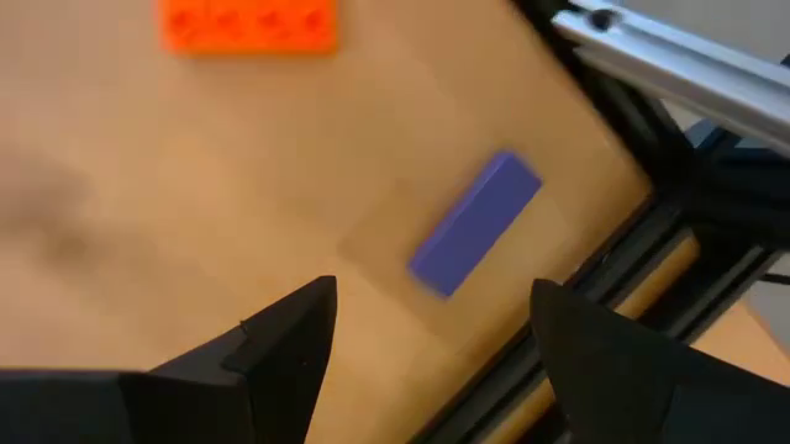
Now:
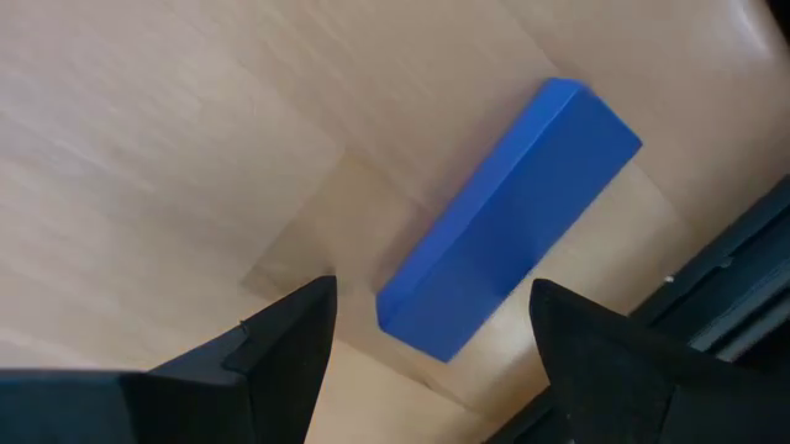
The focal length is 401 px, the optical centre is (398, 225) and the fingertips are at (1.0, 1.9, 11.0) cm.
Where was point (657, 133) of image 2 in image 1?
[556, 179]
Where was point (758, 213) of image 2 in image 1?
[620, 233]
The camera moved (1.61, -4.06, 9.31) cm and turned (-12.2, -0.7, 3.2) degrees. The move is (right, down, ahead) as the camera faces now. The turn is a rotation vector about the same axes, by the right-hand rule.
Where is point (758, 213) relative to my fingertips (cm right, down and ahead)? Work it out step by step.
Same point in image 1: (620, 233)
Lens distortion: small
Corrected for the turn = (620, 233) rotated by (12.2, 0.7, -3.2) degrees = (629, 133)
Parallax in x = 629 - 758 = -129 px
Pixels from centre = 629 - 398 = 231 px
Depth = (focal length * move right - pixels from centre * move ahead) / parallax = (401 * 1.61 - 231 * 9.31) / (-129) = (645.61 - 2150.61) / (-129) = -1505 / (-129) = 11.7 cm
Right of the camera ~ 10.7 cm
Down from the camera ~ -0.4 cm
From the fingertips = (right, down, depth) - fingertips = (10.7, -0.4, 11.7) - (1.0, 1.9, 11.0) = (9.7, -2.3, 0.7) cm
Between the fingers? no
